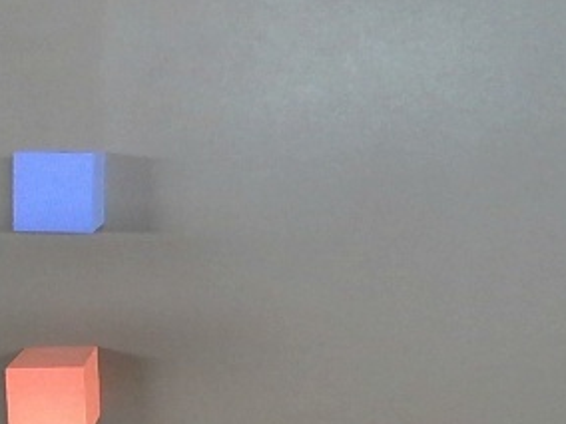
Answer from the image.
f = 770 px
**For the blue block at 58,188, is its width over 4 centimetres?**
yes

**How much distance separates the camera from the blue block at 58,188 in centimeters? Roughly is fine.**
58

